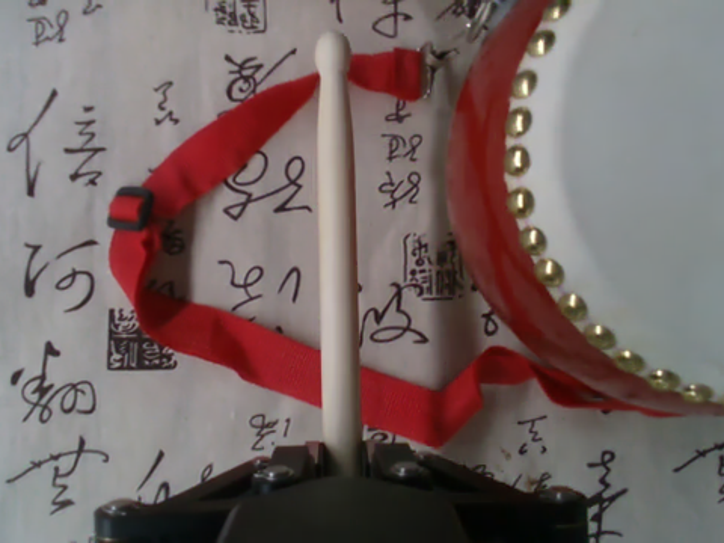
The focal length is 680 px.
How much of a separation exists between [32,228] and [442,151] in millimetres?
194

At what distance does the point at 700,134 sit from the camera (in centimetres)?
20.6

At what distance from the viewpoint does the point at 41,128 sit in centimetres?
31.5

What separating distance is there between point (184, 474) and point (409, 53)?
22.0 cm

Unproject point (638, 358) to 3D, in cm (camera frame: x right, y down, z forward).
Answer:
(8.6, 2.7, 21.3)

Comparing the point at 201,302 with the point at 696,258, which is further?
the point at 201,302

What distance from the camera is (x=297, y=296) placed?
31.7cm

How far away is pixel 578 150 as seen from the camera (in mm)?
206

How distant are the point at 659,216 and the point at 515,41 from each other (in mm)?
73

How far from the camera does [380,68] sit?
0.314 meters

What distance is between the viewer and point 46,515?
310 millimetres

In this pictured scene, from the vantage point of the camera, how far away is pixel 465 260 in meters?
0.277

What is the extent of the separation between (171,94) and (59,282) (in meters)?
0.102

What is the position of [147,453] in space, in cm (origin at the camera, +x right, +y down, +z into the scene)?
(-9.8, 8.3, 31.3)

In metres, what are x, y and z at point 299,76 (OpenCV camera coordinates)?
(-0.030, -0.092, 0.320)

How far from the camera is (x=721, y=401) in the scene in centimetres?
21.7

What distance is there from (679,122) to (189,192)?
0.669ft

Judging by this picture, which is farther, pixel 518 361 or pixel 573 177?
pixel 518 361

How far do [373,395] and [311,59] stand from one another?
0.160m

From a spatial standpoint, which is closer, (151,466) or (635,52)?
(635,52)

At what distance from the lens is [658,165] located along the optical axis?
20.6cm
